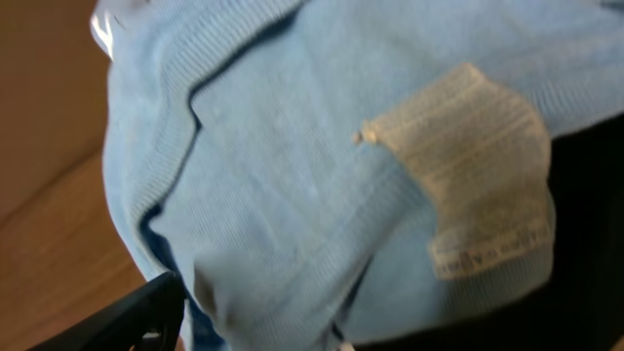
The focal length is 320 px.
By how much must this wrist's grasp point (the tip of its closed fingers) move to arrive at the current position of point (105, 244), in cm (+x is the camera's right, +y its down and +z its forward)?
(-24.8, 5.0, 28.7)

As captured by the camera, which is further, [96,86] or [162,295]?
[96,86]

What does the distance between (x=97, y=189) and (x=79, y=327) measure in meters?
0.399

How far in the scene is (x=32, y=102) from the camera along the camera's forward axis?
294 mm

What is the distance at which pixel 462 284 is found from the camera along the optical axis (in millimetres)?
75

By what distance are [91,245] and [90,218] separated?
0.033m

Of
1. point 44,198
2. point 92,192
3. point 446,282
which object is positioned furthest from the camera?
point 44,198

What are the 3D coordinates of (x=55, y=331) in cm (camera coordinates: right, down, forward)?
(-32.4, 20.0, 40.0)

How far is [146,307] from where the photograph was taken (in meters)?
0.074

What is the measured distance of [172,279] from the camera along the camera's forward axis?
0.290ft

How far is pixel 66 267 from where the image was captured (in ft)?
1.320

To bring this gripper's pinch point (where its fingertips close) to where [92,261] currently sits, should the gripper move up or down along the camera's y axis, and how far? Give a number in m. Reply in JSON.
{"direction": "down", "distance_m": 0.073}

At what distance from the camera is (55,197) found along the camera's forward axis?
421 mm

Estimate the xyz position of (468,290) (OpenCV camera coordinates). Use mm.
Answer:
(38, 27, 74)

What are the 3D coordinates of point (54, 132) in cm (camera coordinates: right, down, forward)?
(-28.0, -4.6, 34.3)

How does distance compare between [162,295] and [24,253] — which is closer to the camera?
[162,295]

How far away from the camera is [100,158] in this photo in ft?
1.297

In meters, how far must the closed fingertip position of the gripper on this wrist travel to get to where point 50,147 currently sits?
0.408

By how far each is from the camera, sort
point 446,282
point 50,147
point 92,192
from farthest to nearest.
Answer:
point 92,192 → point 50,147 → point 446,282

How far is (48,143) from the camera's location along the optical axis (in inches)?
13.95

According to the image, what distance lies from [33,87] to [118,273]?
21.6cm

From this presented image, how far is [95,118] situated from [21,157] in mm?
95

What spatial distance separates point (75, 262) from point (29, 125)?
181mm

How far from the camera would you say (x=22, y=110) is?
0.297 metres

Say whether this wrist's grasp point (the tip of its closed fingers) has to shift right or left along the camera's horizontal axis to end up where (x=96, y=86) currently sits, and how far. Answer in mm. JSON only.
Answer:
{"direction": "left", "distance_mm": 212}

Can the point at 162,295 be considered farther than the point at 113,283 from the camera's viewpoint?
No

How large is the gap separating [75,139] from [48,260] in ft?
0.577
